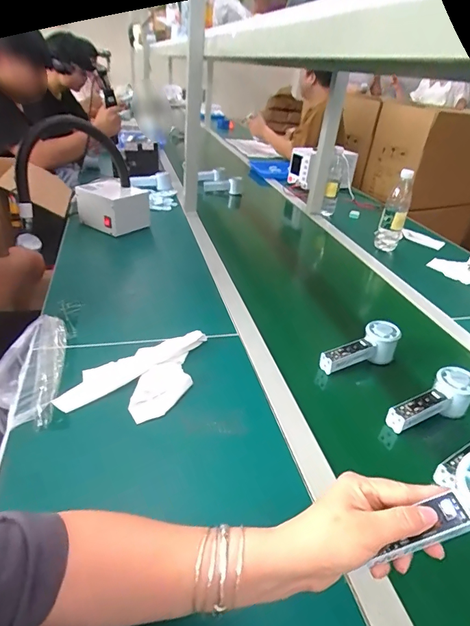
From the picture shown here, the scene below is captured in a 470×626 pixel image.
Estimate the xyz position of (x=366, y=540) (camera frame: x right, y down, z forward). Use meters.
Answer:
(0.096, 0.166, 0.293)

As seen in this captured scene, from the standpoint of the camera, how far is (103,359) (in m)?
0.64

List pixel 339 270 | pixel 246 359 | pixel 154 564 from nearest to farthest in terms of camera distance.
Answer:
pixel 154 564 < pixel 246 359 < pixel 339 270

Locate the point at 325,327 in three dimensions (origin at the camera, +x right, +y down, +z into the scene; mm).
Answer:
(377, 62, 1674)

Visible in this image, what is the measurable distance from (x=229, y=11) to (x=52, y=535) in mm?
1714

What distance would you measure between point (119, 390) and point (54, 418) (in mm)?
94

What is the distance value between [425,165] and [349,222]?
122.7 cm

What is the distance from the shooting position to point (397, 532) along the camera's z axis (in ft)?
0.98

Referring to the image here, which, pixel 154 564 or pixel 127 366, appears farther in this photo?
pixel 127 366

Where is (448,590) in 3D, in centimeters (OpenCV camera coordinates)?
(25.1, 32.6, 47.0)

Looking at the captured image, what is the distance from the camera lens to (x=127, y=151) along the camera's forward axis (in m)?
1.57

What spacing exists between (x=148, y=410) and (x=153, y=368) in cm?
7.7

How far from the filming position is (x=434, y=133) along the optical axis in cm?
220.5

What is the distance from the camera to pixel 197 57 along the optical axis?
3.832 feet

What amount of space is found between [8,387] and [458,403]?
753 millimetres

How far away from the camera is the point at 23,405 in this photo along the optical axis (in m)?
0.55

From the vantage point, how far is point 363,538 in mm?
293

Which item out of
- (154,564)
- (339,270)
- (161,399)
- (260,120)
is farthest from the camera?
(260,120)

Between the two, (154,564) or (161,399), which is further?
(161,399)

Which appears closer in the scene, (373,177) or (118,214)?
(118,214)

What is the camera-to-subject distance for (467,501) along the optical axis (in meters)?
0.30

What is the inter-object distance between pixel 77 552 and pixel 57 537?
0.02 m

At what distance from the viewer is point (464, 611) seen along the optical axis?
1.497ft
